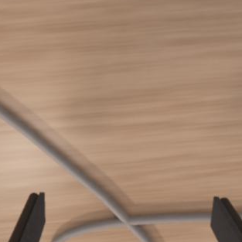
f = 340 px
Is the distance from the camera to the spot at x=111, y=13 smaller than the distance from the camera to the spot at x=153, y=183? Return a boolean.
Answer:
true
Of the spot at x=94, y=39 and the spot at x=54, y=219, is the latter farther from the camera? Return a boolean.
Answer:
true
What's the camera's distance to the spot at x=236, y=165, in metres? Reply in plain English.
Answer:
I'd estimate 0.187 metres.
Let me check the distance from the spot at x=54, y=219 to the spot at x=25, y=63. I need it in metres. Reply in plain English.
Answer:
The distance is about 0.088 metres.
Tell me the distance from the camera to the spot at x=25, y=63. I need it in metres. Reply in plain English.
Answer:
It's about 0.163 metres away.
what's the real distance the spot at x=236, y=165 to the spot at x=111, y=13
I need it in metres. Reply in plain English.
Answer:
Approximately 0.105 metres.
